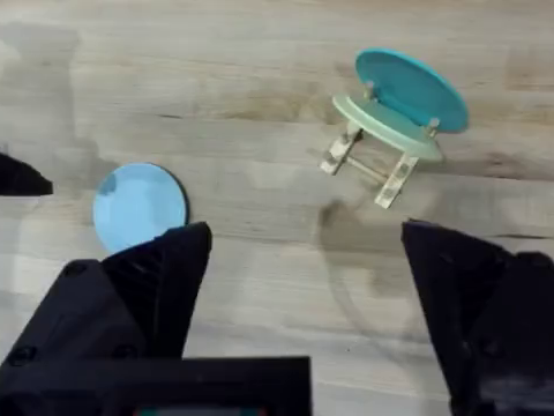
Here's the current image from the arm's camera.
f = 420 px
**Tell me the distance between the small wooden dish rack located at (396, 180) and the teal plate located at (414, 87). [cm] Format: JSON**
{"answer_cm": 10.5}

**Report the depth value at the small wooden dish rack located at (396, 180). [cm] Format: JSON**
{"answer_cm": 42.7}

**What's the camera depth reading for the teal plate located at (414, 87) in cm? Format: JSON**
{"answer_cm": 35.5}

